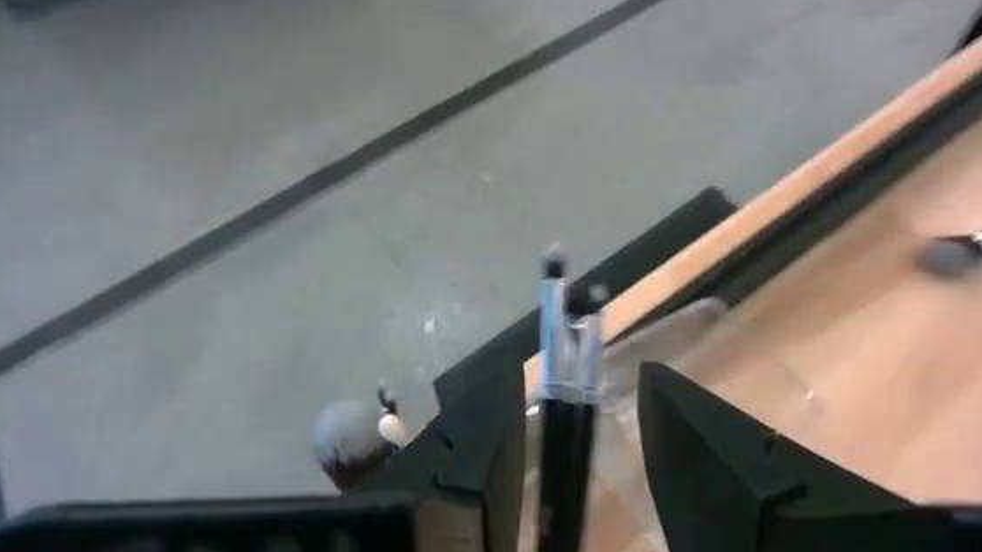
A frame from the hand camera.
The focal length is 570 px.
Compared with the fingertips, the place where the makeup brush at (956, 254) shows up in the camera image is higher.
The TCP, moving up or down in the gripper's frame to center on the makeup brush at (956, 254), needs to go 0.027 meters down.
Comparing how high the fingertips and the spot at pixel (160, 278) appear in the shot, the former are lower.
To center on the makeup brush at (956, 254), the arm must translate right.
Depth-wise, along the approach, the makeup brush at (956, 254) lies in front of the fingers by 0.178 meters.
